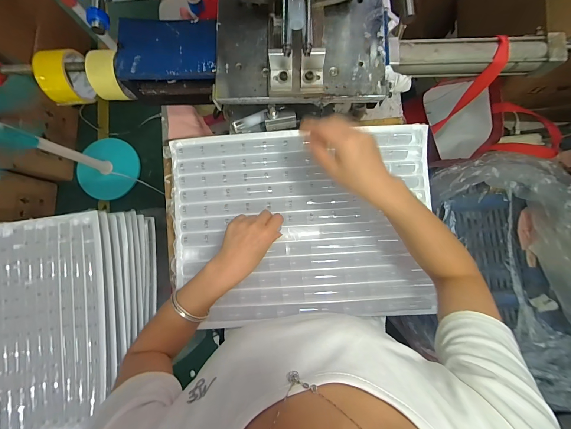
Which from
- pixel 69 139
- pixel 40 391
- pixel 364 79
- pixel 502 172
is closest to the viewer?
pixel 364 79

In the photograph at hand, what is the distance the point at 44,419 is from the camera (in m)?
0.551

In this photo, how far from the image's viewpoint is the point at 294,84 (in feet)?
1.210

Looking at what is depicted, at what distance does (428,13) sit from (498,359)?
3.609ft

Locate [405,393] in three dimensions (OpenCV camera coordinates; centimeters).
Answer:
(9.4, 14.1, 20.6)

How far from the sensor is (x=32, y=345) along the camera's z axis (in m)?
0.572

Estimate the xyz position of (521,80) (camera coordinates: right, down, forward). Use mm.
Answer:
(606, -344, 672)

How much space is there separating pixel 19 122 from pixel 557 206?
1.705 metres

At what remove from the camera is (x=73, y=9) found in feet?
3.012

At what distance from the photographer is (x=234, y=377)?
22.9cm

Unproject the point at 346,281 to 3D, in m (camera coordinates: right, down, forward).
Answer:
(0.108, 0.118, 0.459)

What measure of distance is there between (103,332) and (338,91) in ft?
2.225

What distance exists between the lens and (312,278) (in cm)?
46.0

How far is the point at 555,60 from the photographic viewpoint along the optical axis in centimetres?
42.4

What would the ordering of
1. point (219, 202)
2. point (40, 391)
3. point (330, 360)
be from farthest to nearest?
1. point (40, 391)
2. point (219, 202)
3. point (330, 360)

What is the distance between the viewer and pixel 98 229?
0.606m

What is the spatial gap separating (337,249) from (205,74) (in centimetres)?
36.1

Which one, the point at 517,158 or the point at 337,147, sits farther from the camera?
the point at 517,158

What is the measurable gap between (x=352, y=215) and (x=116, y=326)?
1.965 ft

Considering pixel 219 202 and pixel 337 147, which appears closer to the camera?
pixel 337 147

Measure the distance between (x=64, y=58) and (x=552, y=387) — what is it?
1187mm

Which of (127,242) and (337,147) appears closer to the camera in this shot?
(337,147)

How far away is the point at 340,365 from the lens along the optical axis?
232mm
